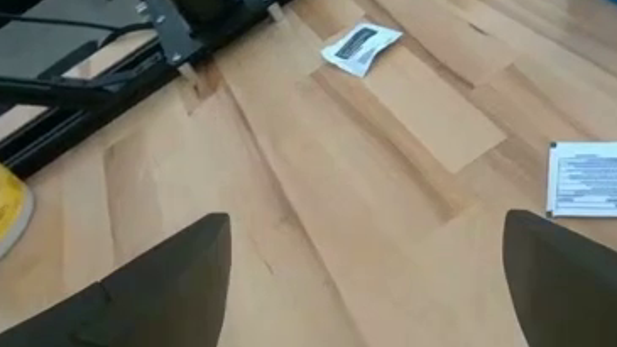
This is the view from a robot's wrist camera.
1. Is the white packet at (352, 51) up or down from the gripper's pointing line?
Down
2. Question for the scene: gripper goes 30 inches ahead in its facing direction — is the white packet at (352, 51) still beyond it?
No
